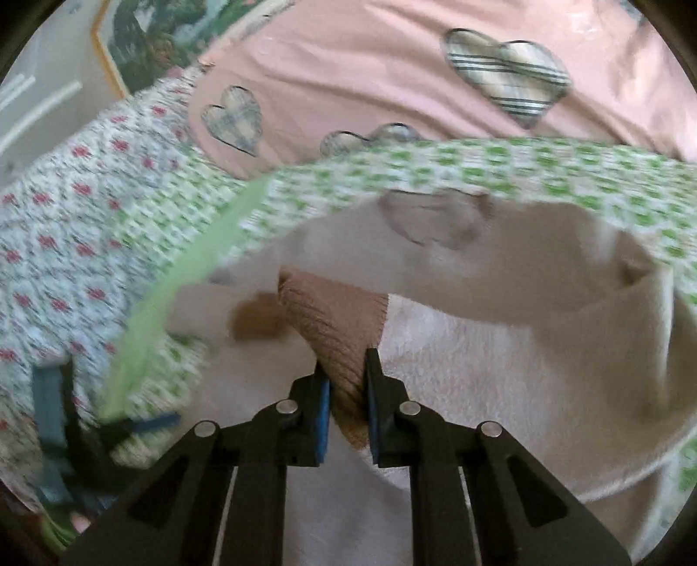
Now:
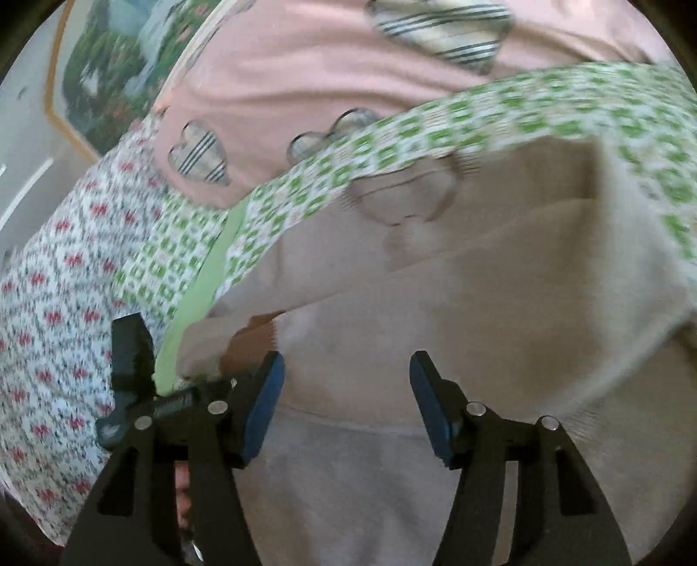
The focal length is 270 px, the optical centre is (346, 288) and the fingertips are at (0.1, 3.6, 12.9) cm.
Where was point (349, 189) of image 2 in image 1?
[384, 198]
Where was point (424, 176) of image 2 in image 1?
[453, 207]
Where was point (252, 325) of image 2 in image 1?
[256, 299]
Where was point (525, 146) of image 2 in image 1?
[549, 207]
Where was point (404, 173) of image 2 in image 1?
[435, 199]
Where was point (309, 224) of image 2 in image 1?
[335, 219]
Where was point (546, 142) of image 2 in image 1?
[566, 209]
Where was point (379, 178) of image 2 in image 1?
[412, 196]
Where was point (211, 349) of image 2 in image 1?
[206, 313]
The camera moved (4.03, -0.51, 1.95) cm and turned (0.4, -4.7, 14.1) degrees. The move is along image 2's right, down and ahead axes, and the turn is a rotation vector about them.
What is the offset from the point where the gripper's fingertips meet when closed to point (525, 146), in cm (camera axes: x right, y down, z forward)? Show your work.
In image 1: (549, 207)
Lens distortion: too large to triangulate
Estimated depth ≈ 19.3 cm
Right of the camera ≈ 17.5 cm
Down from the camera ≈ -13.9 cm
From the fingertips = (right, down, depth) − fingertips = (17.5, -13.9, 19.3) − (0.1, 3.6, 12.9) = (17.4, -17.5, 6.4) cm
If I closed now, would that point be between the fingertips? no
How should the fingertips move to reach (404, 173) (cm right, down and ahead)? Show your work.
In image 1: (435, 199)
Lens distortion: small
Without the rotation = (435, 199) rotated by (-0.4, 4.7, -14.1) degrees = (435, 176)
Shift in x = 435 − 404 = 31 px
Pixels from centre = 435 − 346 = 89 px
Depth = (focal length × move right − pixels from centre × move ahead) ÷ shift = (270 × 4.03 − 89 × 1.95) ÷ 31 = (1088.1 − 173.55) ÷ 31 = 914.55 ÷ 31 = 29.5 cm
Right of the camera ≈ 6.8 cm
Down from the camera ≈ -13.6 cm
From the fingertips = (right, down, depth) − fingertips = (6.8, -13.6, 29.5) − (0.1, 3.6, 12.9) = (6.7, -17.2, 16.6) cm
If I closed now, would that point be between the fingertips? no
